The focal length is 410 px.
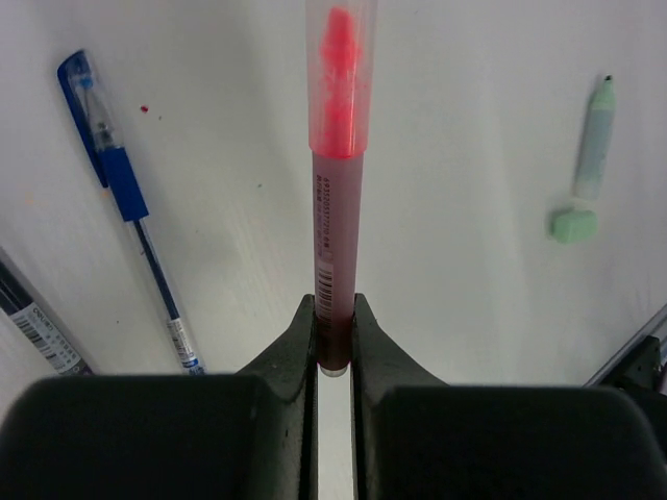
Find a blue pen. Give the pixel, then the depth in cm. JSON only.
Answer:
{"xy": [126, 186], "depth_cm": 16.5}

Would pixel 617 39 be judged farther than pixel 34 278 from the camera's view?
Yes

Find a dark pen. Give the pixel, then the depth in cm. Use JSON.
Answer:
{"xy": [35, 318], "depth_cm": 15.4}

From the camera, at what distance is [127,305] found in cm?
17.8

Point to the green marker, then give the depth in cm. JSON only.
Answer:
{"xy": [593, 146], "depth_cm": 33.9}

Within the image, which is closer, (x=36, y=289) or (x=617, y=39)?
(x=36, y=289)

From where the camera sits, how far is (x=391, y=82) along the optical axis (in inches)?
9.16

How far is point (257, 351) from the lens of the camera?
0.702 feet

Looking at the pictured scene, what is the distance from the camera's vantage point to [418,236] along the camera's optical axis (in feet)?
0.856

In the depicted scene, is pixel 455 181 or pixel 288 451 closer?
pixel 288 451

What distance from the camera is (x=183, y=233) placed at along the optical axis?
0.609ft

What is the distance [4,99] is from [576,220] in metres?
0.367

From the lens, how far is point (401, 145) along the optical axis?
24.3 centimetres

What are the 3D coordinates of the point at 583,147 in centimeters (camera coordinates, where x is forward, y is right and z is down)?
(34.3, 20.7, -8.9)

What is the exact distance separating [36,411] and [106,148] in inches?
5.98

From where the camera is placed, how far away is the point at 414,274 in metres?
0.264

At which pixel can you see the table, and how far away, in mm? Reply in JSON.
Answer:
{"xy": [469, 126], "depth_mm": 270}

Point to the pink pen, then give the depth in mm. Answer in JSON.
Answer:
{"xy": [336, 224], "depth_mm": 104}

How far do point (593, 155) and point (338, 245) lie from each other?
12.79 inches

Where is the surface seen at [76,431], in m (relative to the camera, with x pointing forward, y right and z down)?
(0.033, -0.021, 0.015)

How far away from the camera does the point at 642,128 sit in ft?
1.293

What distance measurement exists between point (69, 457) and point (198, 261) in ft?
0.545

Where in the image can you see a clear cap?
[340,83]
